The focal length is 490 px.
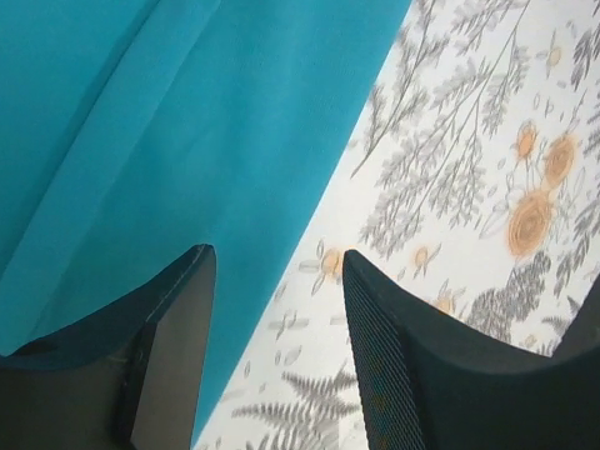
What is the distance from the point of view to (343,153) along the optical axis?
0.695 ft

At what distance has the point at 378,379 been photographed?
3.70 inches

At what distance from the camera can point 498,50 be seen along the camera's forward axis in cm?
24.2

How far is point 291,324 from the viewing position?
0.23m

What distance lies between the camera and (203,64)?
6.50 inches

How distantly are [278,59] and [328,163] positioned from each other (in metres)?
0.05

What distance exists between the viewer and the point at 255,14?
6.63 inches

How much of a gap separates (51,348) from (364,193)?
170 mm

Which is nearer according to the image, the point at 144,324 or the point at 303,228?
the point at 144,324

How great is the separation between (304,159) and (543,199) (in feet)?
0.58

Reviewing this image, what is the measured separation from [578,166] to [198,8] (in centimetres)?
26.2

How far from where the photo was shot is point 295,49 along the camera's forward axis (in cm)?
18.0

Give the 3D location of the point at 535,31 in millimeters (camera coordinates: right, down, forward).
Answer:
(122, -100, 252)

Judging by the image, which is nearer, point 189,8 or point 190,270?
point 190,270

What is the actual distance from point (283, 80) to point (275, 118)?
0.57 inches

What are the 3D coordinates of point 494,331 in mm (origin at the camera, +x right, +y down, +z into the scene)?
(123, 67, 317)

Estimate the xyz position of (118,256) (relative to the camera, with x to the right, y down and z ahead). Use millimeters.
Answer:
(-64, 11, 170)

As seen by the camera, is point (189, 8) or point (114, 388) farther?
point (189, 8)

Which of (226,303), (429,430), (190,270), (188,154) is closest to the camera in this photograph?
(429,430)

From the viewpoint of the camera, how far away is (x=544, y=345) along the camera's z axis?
357 millimetres

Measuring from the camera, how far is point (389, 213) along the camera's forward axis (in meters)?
0.24

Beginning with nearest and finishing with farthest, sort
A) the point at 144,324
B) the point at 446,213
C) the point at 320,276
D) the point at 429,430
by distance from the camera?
the point at 429,430 < the point at 144,324 < the point at 320,276 < the point at 446,213

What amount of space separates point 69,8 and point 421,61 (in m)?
0.15
